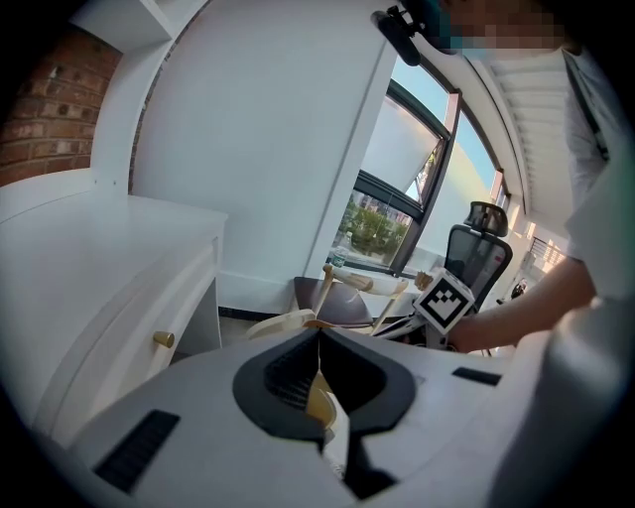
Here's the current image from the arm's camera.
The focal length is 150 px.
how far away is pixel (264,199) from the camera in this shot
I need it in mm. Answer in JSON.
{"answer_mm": 658}
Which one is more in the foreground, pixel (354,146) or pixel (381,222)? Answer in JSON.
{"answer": "pixel (354,146)"}
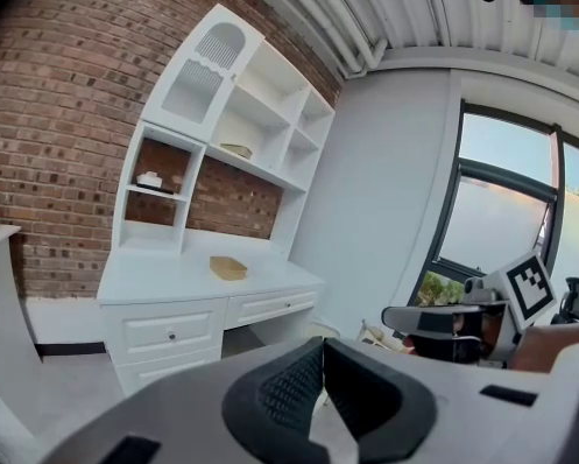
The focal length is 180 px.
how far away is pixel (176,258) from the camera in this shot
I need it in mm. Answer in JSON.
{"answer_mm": 720}
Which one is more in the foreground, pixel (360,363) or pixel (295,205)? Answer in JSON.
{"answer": "pixel (360,363)"}
